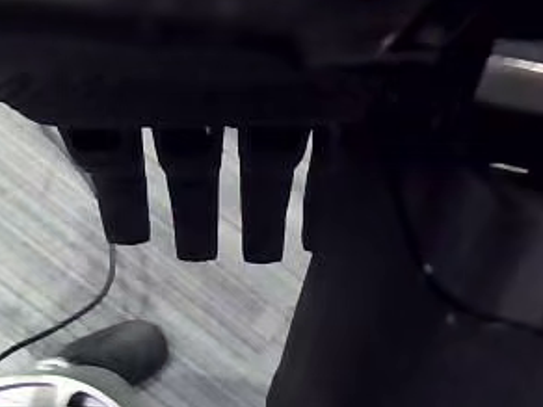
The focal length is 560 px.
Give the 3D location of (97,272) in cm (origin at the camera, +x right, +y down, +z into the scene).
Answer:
(-18.3, 7.3, 59.9)

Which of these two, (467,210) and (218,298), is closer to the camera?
(467,210)

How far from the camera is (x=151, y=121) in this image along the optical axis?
7.9 centimetres

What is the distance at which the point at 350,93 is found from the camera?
0.210 feet

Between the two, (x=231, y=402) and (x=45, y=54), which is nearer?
(x=45, y=54)

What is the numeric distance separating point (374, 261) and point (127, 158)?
76 millimetres

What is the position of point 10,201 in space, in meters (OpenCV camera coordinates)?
(-0.275, 0.000, 0.614)

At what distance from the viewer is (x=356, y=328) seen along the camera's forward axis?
7.0 centimetres

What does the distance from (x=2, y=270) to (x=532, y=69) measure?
0.618 metres

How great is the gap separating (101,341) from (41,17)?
528 millimetres

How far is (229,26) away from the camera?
2.14 inches

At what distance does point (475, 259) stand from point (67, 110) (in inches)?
2.06

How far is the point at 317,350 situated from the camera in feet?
0.251

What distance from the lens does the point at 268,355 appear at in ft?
1.977

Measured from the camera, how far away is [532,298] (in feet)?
0.185

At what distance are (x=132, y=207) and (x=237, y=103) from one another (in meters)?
0.079

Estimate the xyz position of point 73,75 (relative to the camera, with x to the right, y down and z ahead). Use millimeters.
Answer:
(-21, -13, 64)

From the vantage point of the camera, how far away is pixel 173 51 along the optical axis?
0.058 meters

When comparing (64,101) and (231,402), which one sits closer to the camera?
(64,101)

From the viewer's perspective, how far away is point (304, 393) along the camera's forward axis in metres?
0.079

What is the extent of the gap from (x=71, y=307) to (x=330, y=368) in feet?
1.841
